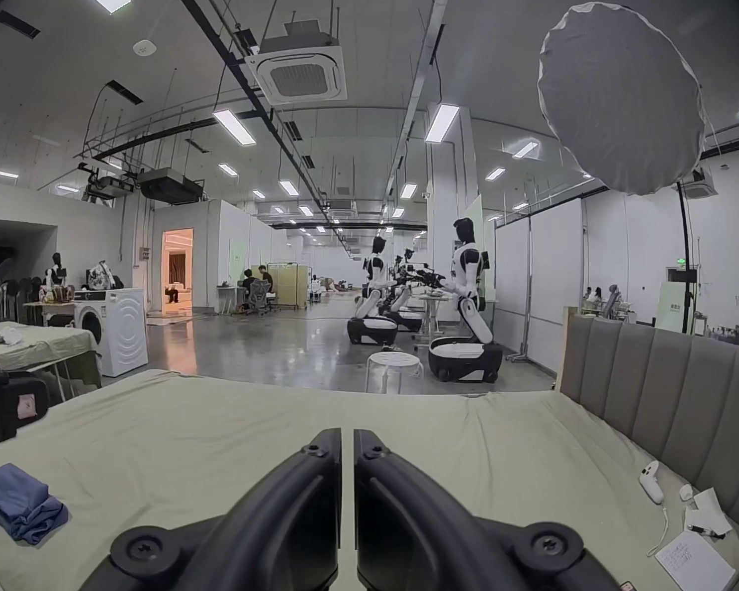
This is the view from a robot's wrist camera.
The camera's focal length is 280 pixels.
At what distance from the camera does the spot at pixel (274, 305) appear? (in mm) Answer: 7870 millimeters
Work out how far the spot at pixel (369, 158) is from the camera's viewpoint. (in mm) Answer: 8389 millimeters
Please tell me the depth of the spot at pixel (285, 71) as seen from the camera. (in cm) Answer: 241.6 centimeters
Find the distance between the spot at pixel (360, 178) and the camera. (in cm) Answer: 893.7 centimeters
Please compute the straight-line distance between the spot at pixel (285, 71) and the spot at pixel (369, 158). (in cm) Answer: 632.1 centimeters
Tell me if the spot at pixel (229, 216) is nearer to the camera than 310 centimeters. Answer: no
